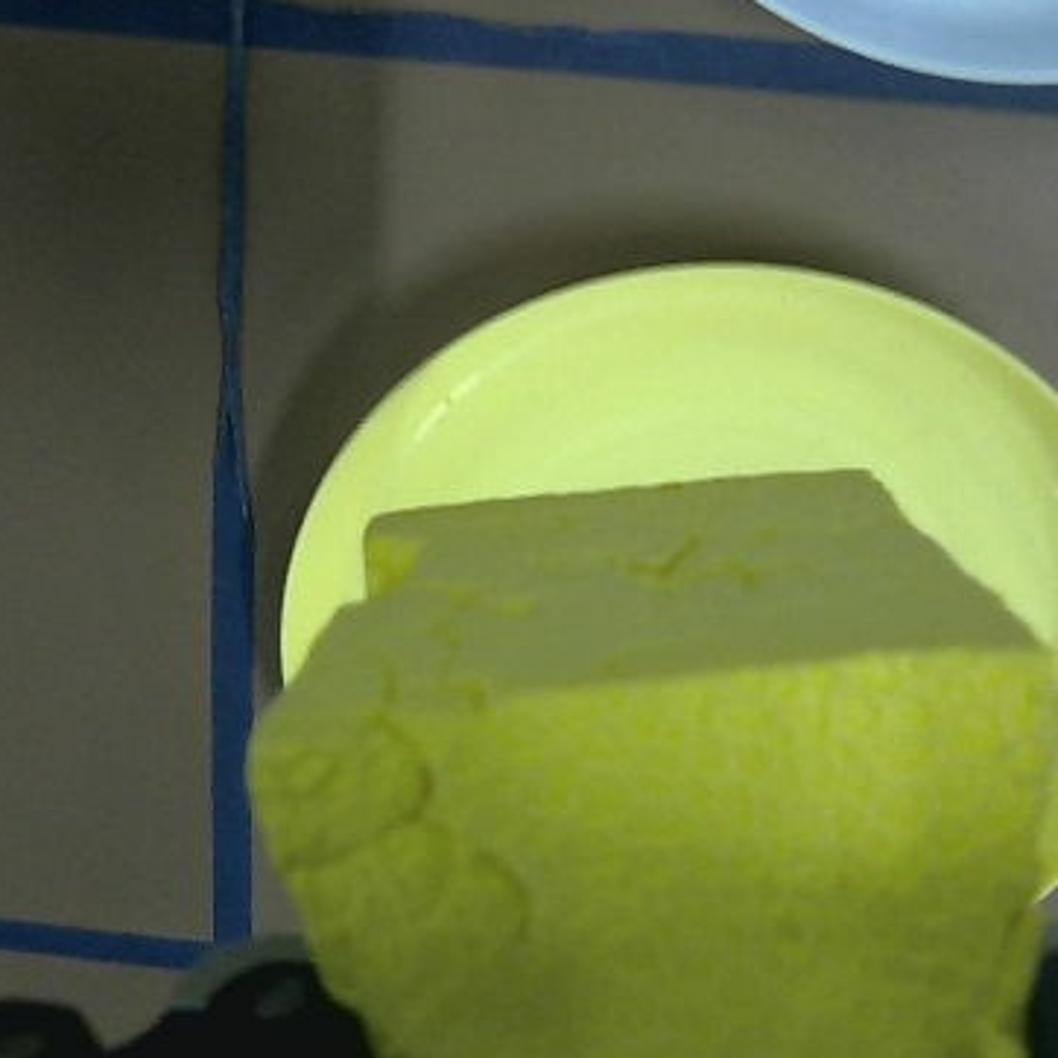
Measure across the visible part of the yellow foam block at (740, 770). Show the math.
Actual span ≈ 6.4 cm
Edges: (252, 770), (1044, 770)
Span in pixels = 1044 - 252 = 792 px
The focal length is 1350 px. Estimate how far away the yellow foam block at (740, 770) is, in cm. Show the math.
Depth = focal length × actual span / span in pixels = 1350 × 6.4 / 792 = 10.9 cm
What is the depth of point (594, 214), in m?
0.287
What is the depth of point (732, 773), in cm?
10.9
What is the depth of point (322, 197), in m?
0.288
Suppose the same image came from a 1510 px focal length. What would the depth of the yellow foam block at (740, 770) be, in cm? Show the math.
Depth = focal length × actual span / span in pixels = 1510 × 6.4 / 792 = 12.2 cm
